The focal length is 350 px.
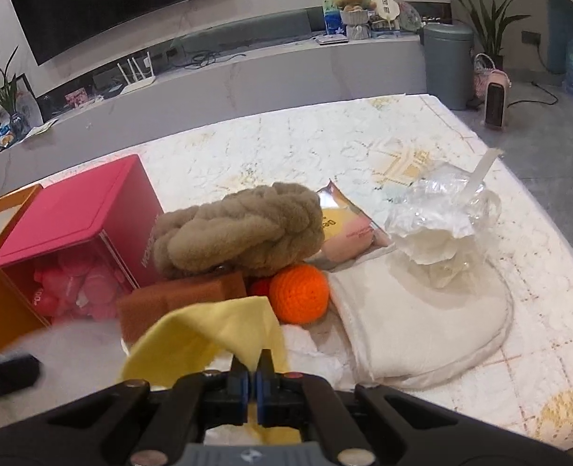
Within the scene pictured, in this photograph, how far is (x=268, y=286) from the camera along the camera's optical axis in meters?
0.239

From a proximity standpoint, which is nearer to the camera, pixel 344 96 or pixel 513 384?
pixel 513 384

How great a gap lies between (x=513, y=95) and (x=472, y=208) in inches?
75.74

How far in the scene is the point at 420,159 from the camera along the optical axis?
0.416 metres

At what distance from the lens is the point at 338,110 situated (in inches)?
22.64

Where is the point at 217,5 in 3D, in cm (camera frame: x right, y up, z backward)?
(-33.2, 122.5, -157.8)

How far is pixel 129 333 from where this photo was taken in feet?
0.704

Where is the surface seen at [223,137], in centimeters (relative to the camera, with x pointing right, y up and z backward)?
(-10.3, 16.2, -57.3)

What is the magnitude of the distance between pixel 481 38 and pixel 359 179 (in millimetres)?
1766

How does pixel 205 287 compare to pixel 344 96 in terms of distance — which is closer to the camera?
pixel 205 287

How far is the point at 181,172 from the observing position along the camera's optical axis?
50.8 cm

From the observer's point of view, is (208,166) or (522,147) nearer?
(208,166)

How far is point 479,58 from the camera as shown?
56.70 inches

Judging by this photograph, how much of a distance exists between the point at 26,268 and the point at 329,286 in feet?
0.833

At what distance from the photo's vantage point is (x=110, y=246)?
224 millimetres

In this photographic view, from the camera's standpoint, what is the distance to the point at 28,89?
1.708 metres

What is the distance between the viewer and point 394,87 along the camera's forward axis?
1648 millimetres

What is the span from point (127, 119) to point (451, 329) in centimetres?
193.5

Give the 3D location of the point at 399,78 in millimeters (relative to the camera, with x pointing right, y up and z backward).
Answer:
(579, 792, -1613)

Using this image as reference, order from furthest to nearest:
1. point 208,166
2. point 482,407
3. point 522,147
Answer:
point 522,147, point 208,166, point 482,407

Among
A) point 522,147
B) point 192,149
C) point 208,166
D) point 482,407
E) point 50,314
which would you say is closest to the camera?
point 482,407

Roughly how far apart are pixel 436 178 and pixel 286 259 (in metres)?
0.151

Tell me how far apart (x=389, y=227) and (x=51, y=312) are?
294mm
